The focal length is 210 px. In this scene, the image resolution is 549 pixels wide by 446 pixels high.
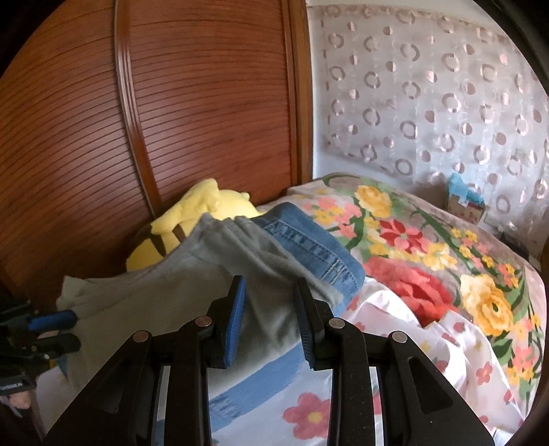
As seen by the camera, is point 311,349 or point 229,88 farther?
point 229,88

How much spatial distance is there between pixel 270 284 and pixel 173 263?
0.09 meters

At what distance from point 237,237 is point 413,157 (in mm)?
1690

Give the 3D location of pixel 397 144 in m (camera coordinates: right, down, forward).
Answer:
(1.009, -0.647, 1.340)

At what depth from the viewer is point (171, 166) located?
0.60 m

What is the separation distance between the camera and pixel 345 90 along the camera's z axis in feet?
4.58

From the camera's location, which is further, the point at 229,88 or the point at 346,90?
the point at 346,90

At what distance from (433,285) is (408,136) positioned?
125.9cm

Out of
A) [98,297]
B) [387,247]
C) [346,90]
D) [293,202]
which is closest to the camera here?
[98,297]

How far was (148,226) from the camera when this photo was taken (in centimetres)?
45.8

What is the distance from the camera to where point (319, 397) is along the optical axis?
0.15 meters

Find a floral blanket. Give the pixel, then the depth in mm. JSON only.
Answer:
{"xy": [429, 247], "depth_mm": 648}

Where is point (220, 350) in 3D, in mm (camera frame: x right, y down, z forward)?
(-18, 45, 67)

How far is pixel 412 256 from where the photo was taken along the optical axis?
625 millimetres

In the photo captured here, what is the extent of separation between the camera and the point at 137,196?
0.58 meters

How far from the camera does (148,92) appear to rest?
43.8 cm

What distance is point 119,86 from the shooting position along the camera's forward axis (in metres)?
0.37

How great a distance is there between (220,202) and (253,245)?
363 mm
